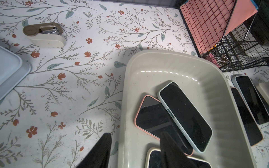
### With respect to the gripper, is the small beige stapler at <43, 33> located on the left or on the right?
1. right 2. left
2.

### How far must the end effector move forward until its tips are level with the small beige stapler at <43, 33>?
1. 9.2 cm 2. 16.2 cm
2.

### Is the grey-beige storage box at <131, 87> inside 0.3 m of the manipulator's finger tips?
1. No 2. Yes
2.

